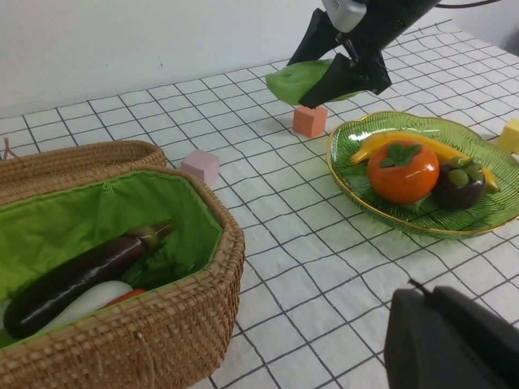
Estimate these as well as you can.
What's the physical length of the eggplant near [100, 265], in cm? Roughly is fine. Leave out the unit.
16

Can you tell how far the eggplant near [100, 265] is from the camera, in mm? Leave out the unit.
422

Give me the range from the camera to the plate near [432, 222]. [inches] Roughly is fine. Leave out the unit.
22

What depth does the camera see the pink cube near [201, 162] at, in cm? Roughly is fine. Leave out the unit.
59

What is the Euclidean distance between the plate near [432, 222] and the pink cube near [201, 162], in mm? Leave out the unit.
280

